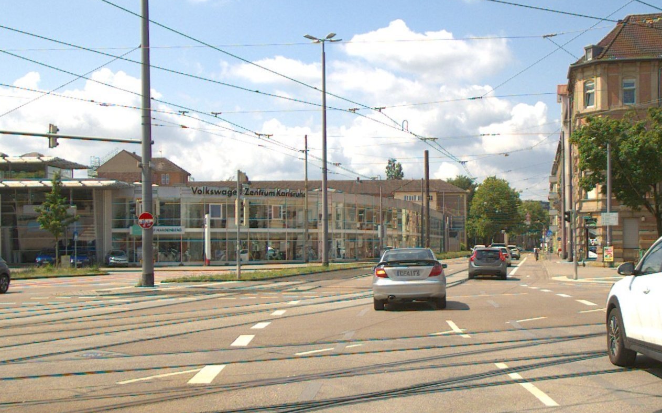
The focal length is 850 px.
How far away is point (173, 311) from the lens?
784 inches

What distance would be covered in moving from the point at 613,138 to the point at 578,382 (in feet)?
183

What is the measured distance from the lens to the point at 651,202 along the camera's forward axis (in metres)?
66.1

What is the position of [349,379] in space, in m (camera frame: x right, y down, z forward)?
(0.20, 1.80, 9.19)

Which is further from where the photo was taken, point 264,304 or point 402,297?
point 264,304

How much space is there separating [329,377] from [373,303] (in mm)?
12249

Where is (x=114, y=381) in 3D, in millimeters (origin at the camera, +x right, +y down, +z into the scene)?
(-2401, 1851, 9430)

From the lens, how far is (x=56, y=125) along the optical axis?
1341 inches

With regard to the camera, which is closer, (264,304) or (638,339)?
(638,339)

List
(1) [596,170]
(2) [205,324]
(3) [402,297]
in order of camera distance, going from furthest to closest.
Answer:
(1) [596,170]
(3) [402,297]
(2) [205,324]

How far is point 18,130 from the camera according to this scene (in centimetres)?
3394

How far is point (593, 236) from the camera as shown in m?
67.9

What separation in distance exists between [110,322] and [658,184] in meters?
57.5

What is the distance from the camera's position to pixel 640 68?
219ft

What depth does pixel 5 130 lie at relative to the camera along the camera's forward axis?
34111mm

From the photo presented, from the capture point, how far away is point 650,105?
55075 mm

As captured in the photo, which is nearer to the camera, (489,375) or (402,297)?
(489,375)

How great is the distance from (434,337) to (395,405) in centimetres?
569

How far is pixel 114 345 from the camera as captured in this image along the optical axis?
13.0 meters

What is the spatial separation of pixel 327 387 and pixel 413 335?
17.8 feet

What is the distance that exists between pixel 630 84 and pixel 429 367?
2656 inches

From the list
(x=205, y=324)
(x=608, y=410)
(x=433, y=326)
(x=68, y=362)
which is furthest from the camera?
(x=205, y=324)

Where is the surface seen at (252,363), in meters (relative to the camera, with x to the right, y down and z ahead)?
(-0.99, 1.88, 10.62)
